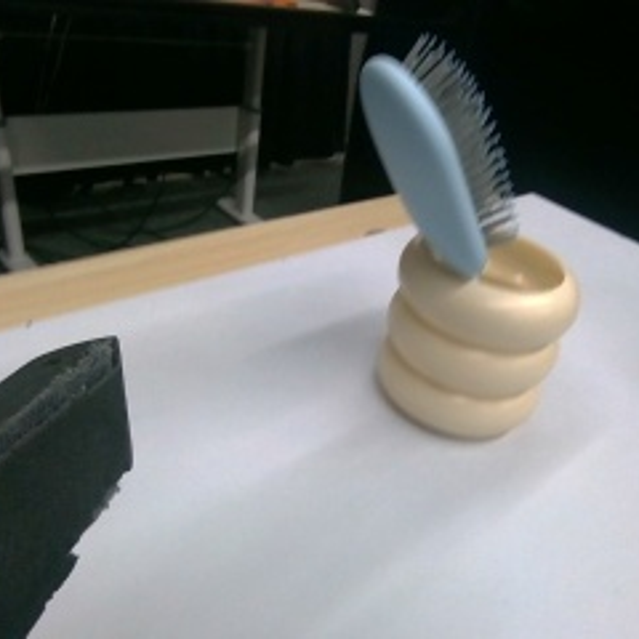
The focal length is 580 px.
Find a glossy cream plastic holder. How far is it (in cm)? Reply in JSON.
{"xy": [475, 328], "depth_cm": 29.5}
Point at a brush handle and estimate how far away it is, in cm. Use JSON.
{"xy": [408, 126], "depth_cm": 23.4}
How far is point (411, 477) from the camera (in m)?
0.311
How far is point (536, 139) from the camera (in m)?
1.517
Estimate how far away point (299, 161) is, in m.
2.494
